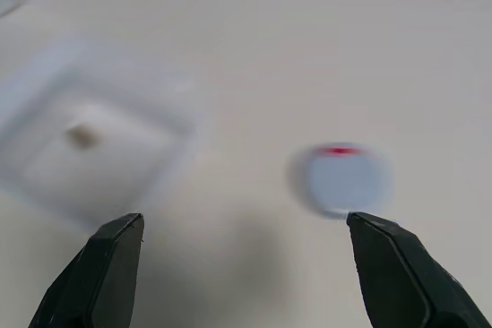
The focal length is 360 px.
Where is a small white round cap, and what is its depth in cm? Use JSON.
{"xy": [340, 180], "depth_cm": 21.0}
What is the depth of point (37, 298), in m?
0.184
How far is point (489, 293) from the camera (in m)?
0.175
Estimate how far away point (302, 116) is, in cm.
23.5
